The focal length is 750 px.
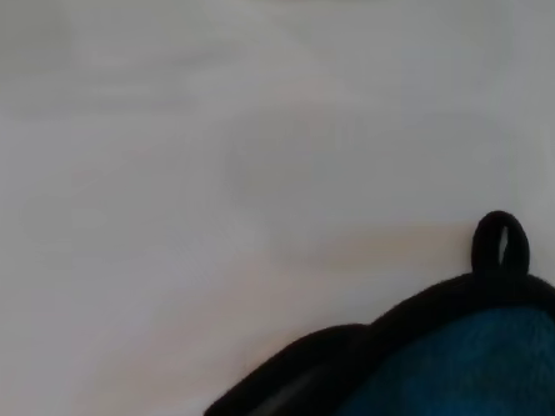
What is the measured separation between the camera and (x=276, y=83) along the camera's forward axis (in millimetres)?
258

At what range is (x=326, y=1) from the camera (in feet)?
0.918

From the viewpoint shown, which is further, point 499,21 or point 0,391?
point 499,21

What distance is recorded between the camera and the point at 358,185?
0.777ft

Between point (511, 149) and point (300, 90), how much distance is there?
0.071m

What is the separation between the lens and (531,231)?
0.231m

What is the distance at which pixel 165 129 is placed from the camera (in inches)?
9.68

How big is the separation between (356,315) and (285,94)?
0.083m

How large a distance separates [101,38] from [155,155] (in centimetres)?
5.6

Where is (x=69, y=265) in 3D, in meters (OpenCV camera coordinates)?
(-0.060, 0.017, 0.218)

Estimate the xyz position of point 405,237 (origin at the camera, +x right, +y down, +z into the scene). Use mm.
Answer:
(38, 9, 227)

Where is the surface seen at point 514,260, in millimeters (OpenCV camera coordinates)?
(69, 15, 224)

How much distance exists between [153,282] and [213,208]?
0.030m

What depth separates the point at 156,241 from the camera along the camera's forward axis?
0.224m

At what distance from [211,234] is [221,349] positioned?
0.036 meters

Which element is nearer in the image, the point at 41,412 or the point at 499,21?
the point at 41,412

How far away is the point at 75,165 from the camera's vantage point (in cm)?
23.7

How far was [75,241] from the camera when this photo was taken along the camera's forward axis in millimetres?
222

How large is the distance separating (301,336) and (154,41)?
121 mm

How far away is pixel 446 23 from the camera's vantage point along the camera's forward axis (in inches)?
10.89
